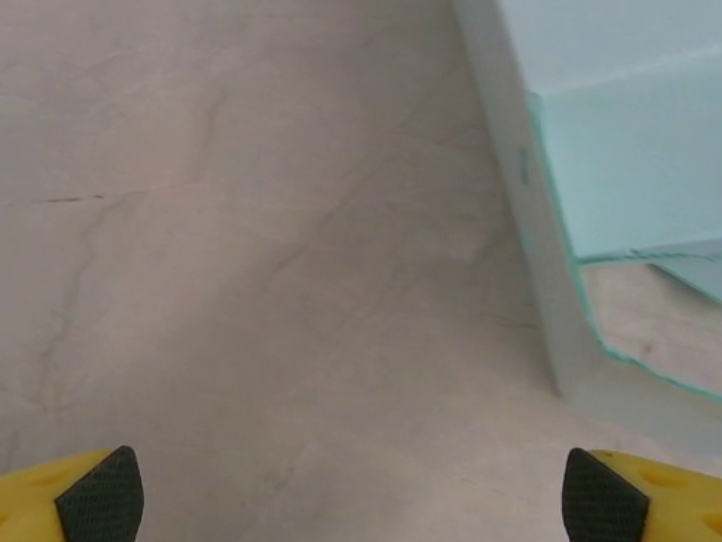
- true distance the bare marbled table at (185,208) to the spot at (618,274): 15 cm.
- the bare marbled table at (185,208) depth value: 19 cm.
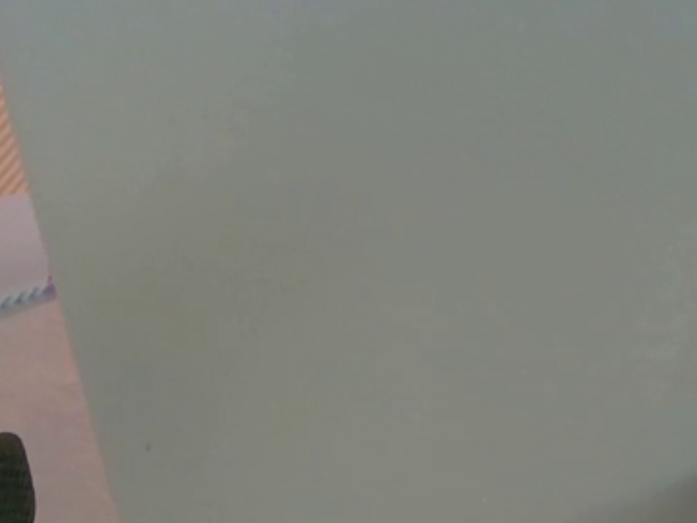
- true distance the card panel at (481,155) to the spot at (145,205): 4 cm.
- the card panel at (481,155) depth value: 8 cm.
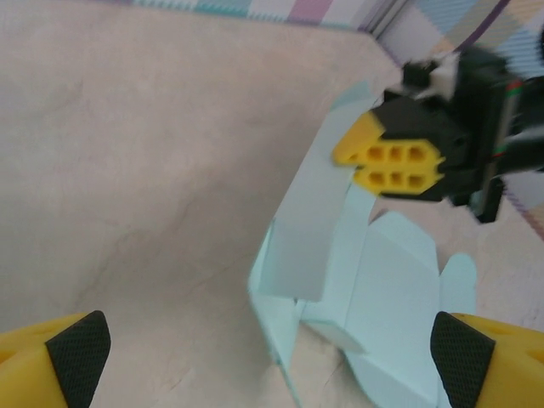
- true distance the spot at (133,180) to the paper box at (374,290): 23 cm.
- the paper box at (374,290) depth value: 31 cm.
